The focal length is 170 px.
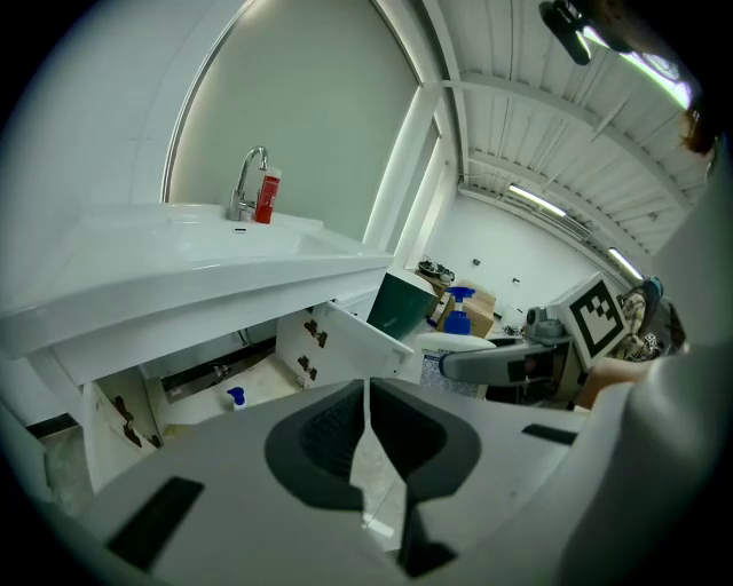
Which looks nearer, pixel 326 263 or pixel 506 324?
pixel 326 263

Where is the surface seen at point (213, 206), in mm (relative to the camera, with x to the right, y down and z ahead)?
(-571, -326, 480)

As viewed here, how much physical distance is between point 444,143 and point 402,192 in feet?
5.243

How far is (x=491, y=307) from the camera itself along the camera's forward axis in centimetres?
198.4

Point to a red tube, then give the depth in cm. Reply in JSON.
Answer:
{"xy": [265, 196], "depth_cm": 54.4}

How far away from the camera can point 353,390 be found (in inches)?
3.44

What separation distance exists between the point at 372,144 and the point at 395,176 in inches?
16.53

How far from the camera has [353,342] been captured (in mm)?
494

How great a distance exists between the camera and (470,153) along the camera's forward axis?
2.377m

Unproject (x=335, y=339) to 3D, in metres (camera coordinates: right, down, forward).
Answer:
(-0.099, 0.144, 0.526)

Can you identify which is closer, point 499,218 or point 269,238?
point 269,238

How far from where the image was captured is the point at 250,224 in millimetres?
535

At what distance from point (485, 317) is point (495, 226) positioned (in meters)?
3.093

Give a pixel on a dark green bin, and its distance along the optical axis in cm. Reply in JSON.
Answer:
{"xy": [411, 303], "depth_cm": 108.4}

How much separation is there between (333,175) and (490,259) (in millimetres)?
4170

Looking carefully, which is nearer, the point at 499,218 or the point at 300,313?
the point at 300,313

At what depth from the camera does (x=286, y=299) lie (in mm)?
358

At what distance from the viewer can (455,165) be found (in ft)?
8.977

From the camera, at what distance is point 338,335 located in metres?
0.516
